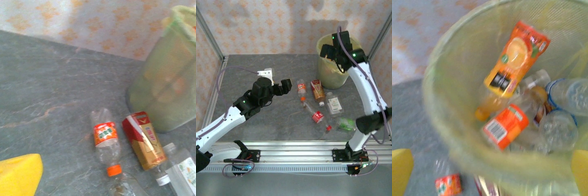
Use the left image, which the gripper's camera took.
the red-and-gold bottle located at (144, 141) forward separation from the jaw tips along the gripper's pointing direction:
23.8 cm
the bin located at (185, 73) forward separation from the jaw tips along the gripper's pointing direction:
25.7 cm
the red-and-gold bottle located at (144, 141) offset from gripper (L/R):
right 6.0 cm
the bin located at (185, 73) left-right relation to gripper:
right
